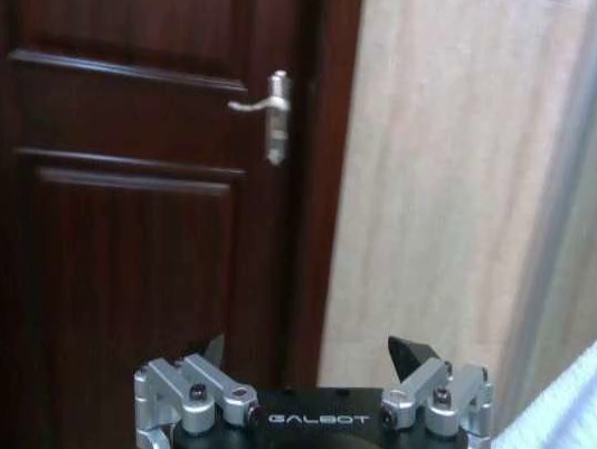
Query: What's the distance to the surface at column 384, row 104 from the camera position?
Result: 750 millimeters
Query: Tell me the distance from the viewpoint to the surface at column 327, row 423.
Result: 142 millimeters
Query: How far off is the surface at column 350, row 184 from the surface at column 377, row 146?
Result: 81 millimeters
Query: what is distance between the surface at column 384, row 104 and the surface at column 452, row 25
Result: 175 millimeters
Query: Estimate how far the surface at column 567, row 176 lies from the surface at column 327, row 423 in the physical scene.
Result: 922 millimeters
